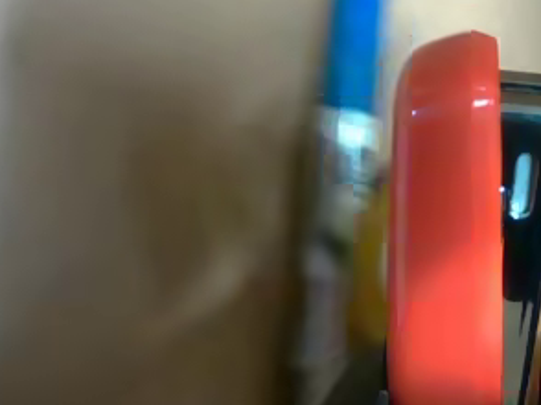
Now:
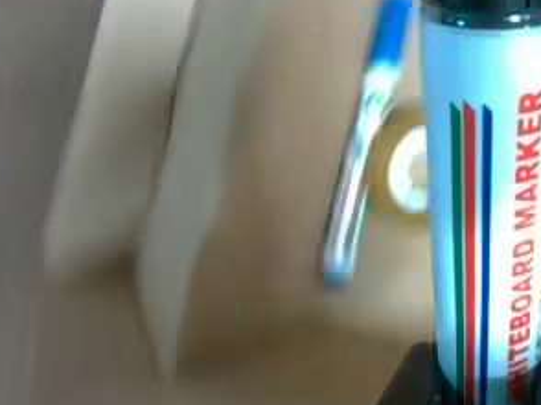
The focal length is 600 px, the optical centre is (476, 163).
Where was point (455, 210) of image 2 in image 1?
moved
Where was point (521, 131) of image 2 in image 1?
moved
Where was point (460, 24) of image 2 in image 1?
moved
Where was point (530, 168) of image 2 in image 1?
moved
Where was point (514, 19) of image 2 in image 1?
moved
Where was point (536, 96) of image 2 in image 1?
moved
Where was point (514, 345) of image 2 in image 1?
moved
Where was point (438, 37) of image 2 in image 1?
moved
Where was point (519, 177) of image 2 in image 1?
moved
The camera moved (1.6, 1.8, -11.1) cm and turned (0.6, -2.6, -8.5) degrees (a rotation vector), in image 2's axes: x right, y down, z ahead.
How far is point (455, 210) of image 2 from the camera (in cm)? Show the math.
In image 1: it moved, so can't triangulate
Depth by eye ≈ 6.8 cm
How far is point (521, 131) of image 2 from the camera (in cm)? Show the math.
In image 1: it moved, so can't triangulate
Depth by eye ≈ 6.3 cm
